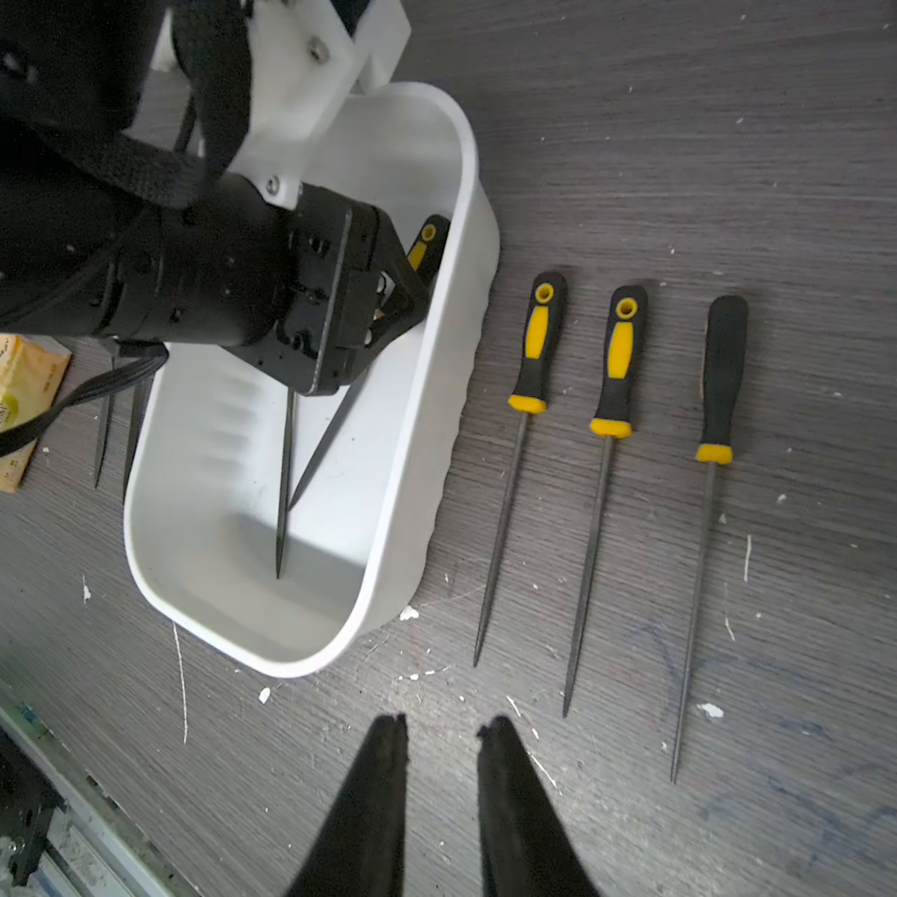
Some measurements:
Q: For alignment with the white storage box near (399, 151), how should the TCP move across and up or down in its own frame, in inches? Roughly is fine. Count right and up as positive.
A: -1, 4
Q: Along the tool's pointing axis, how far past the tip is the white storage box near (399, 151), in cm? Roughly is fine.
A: 22
